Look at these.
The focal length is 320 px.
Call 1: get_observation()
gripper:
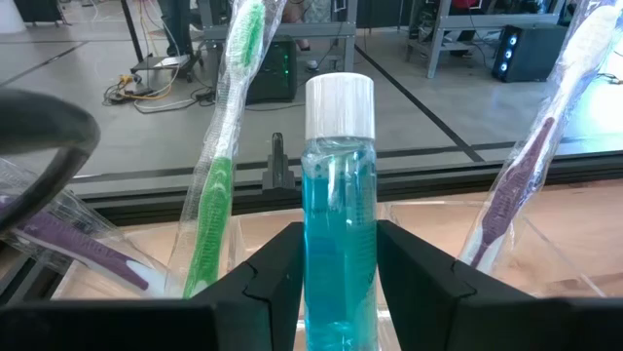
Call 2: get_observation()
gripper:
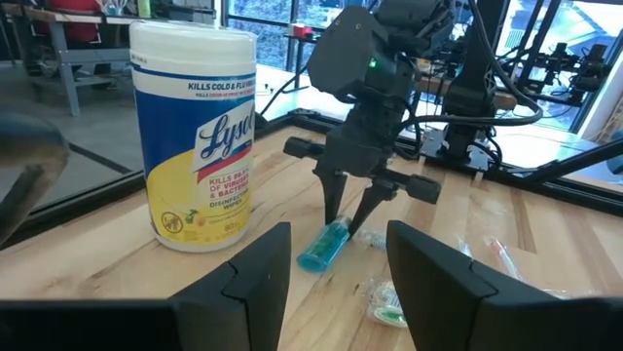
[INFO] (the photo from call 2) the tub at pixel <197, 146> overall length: 211 mm
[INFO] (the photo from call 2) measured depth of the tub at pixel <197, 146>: 271 mm
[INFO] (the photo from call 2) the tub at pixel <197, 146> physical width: 100 mm
